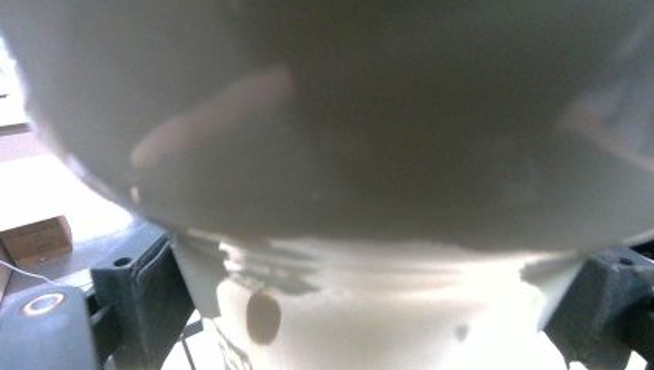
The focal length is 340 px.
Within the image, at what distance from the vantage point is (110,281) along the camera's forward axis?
6.4 centimetres

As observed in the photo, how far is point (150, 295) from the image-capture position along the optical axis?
0.068 m

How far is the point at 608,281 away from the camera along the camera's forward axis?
64 mm

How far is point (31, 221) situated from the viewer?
3.891 feet

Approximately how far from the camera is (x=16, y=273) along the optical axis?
4.651 ft

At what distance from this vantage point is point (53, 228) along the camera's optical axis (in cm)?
151.5

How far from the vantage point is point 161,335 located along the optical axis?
7.2 cm

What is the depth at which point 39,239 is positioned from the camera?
4.878ft

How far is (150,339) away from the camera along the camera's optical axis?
0.069 meters

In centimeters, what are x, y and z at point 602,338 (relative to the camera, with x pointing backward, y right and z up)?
(-6.8, 5.6, -3.1)
